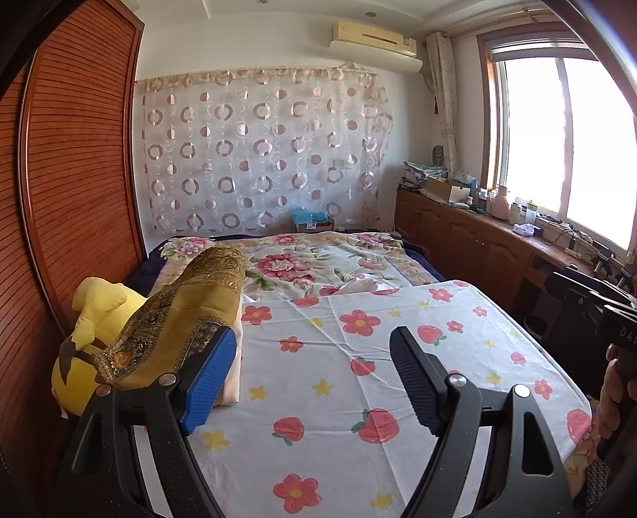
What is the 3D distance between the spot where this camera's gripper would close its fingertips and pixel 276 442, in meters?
0.170

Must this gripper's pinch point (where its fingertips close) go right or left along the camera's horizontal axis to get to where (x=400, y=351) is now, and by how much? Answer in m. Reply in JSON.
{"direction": "right", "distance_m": 0.037}

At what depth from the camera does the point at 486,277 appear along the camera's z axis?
1245 millimetres

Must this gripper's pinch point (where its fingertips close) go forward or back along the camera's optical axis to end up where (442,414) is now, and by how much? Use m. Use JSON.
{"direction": "back", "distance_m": 0.073}

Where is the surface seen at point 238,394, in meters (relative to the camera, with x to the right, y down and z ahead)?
(-0.088, 0.152, 0.258)

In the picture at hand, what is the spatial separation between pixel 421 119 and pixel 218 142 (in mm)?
1888

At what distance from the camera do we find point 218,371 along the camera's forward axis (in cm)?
8.6

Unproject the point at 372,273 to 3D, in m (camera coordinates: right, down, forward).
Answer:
(0.275, 0.027, 1.099)

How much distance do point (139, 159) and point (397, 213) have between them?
2.417 metres

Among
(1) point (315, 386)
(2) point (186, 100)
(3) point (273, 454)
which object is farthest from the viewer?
(2) point (186, 100)

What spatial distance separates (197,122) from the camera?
156.8 cm

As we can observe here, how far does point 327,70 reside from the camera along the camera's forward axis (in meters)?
1.583

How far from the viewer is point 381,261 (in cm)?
121.6

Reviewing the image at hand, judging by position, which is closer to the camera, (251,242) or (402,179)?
(251,242)

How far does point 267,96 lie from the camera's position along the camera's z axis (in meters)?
1.605

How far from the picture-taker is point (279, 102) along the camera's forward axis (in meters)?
1.648

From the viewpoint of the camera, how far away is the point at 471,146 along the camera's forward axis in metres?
1.570

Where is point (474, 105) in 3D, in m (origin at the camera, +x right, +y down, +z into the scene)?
(1.361, -1.365, 1.385)

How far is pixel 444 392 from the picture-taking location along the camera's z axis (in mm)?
63

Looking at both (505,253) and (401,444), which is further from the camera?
(505,253)

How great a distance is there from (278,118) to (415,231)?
1.484m

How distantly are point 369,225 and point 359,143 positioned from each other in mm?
773

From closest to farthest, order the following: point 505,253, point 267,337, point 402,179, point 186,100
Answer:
point 267,337 → point 505,253 → point 186,100 → point 402,179

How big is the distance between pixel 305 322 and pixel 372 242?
3.708 feet

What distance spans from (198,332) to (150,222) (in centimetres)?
209.2

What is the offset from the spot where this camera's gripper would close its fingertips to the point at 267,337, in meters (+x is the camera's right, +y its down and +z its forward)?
(-0.067, 0.070, 0.226)

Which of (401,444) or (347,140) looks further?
(347,140)
